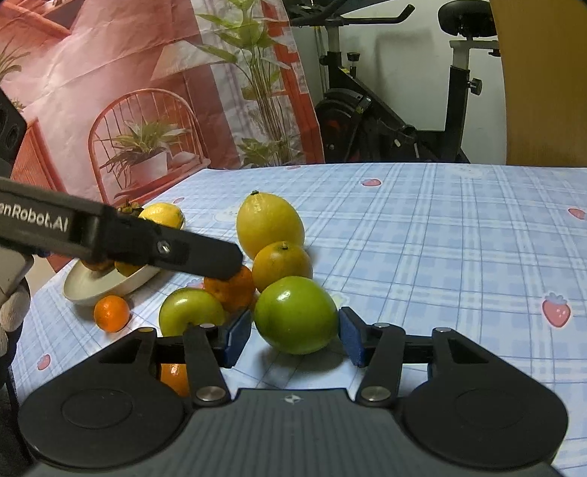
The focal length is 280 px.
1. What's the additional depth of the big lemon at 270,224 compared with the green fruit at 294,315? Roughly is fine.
Approximately 9 centimetres.
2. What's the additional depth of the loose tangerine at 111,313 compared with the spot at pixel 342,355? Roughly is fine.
Approximately 5 centimetres.
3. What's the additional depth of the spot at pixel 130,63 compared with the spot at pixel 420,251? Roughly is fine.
Approximately 48 centimetres.
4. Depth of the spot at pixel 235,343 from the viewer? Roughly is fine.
Approximately 10 centimetres.
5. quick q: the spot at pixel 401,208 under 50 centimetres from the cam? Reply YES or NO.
YES.
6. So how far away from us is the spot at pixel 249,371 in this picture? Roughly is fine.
Approximately 16 centimetres.
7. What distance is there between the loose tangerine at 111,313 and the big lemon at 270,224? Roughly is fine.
Approximately 17 centimetres.
